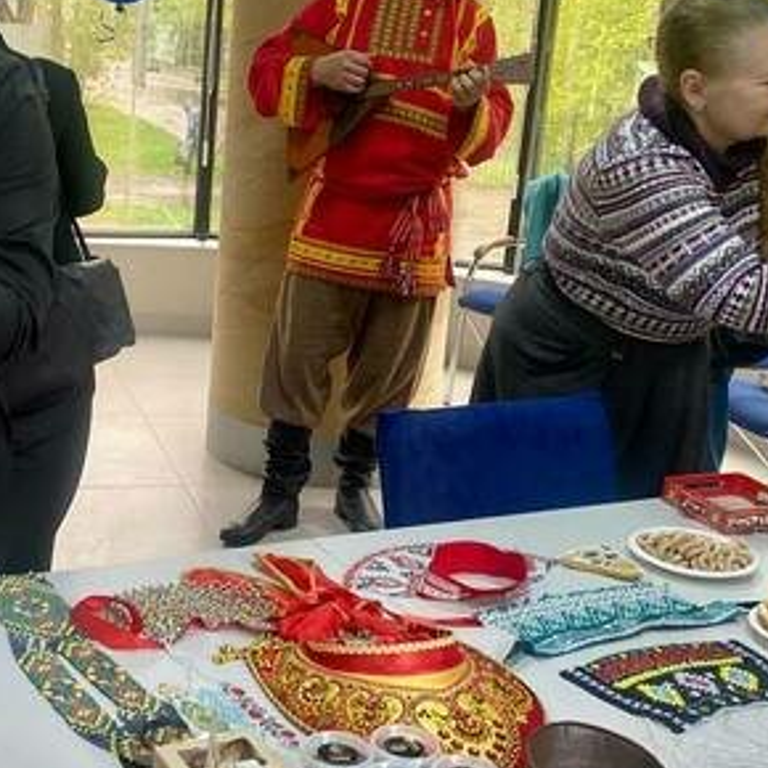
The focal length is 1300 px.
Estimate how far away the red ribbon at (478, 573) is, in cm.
175.7
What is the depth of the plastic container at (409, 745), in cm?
128.7
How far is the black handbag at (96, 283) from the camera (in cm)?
198.5
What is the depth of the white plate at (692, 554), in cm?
184.6
